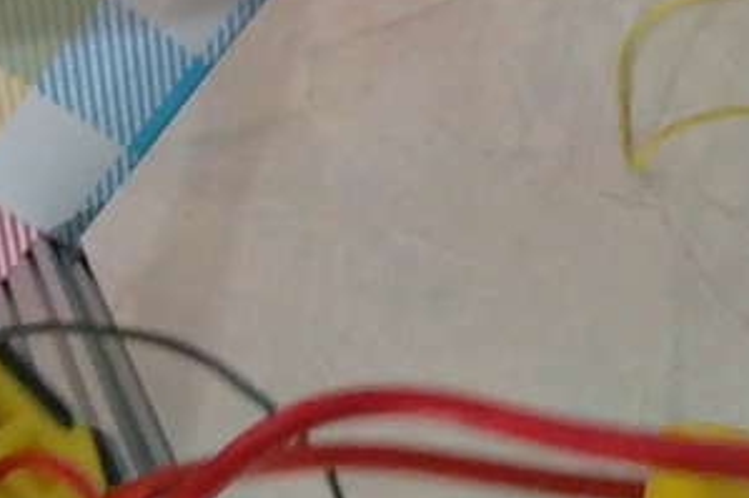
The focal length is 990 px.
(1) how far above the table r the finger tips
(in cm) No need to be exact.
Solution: 24
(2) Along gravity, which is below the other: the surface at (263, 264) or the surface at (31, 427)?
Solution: surface at (263, 264)
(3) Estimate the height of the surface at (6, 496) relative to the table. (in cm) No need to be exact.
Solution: 22
